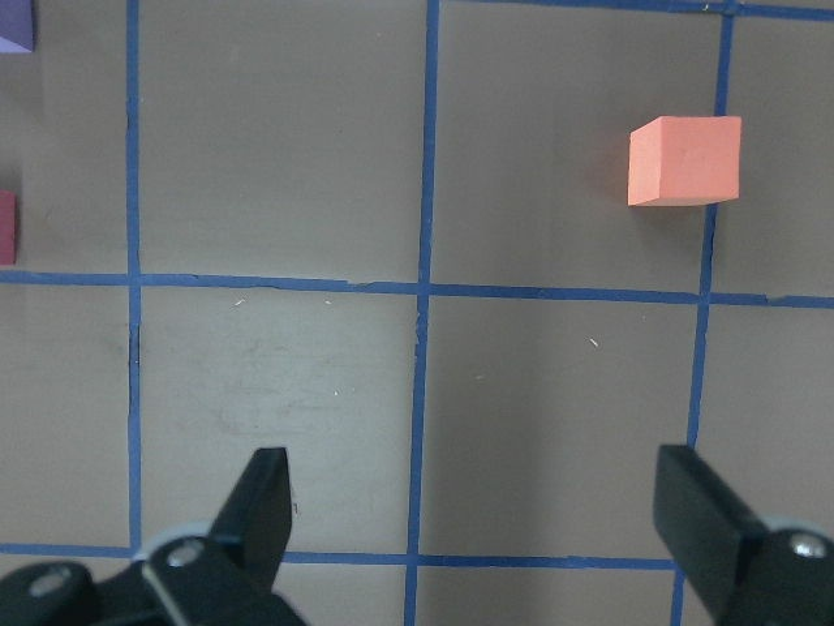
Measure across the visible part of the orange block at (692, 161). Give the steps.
Actual size ≈ 8.1 cm
Opposite edges: (630, 161), (738, 161)
Size in the image = 738 - 630 = 108 px
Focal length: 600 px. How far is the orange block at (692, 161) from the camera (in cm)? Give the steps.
Depth = focal length · actual size / size in the image = 600 · 8.1 / 108 = 45.0 cm
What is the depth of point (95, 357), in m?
0.500
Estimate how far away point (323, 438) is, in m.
0.511
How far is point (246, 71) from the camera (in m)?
0.493
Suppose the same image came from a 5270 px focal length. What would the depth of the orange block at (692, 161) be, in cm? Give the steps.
Depth = focal length · actual size / size in the image = 5270 · 8.1 / 108 = 395.2 cm
